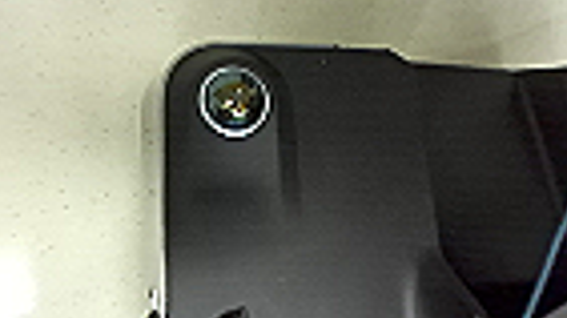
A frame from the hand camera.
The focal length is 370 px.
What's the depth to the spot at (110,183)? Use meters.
Approx. 0.525 m
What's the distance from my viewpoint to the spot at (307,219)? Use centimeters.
Approx. 28.6 cm
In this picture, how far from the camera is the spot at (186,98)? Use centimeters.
Approx. 27.6 cm
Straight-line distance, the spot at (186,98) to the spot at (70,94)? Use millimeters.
Approx. 335 mm
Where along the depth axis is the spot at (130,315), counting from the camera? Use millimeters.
Approx. 515 mm
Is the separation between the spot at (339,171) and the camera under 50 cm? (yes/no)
Yes
